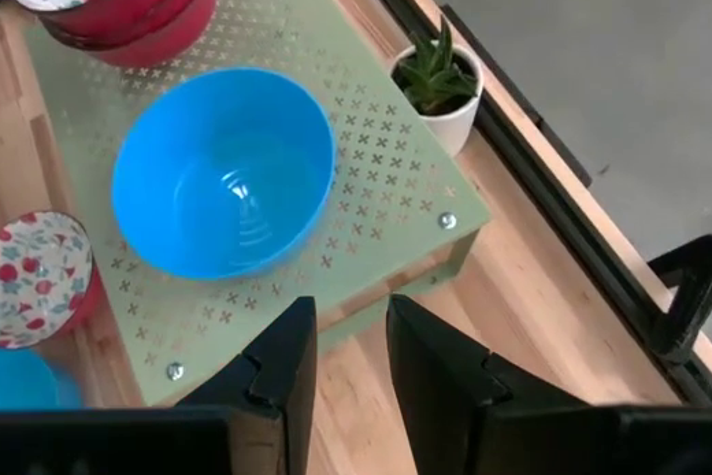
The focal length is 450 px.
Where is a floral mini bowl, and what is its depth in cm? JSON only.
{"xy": [33, 284], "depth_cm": 41.9}
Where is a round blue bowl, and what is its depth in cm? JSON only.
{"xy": [6, 381], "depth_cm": 38.6}
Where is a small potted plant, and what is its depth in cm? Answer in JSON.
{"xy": [437, 71], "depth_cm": 34.2}
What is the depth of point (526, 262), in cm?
36.3
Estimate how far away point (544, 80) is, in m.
1.31
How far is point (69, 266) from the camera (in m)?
0.42
